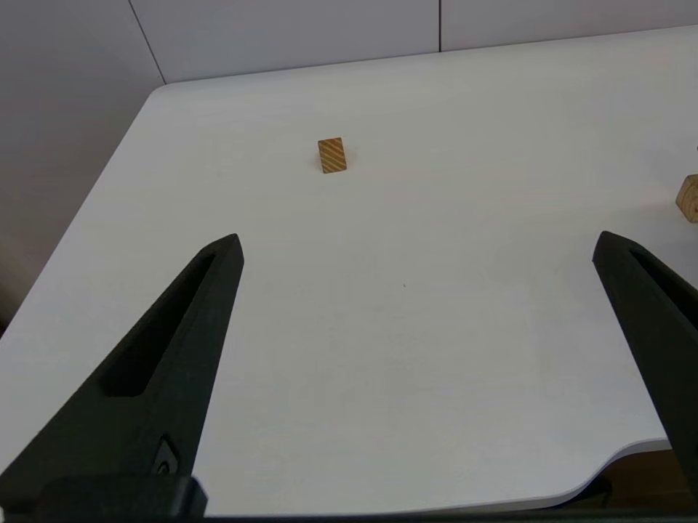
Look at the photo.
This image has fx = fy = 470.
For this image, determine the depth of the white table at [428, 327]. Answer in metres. 0.338
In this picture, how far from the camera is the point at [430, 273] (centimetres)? 37.4
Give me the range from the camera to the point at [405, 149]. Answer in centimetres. 50.2
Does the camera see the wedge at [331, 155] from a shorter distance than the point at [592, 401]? no
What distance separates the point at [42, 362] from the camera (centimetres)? 36.7
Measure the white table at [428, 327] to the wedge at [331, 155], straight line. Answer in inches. 9.1
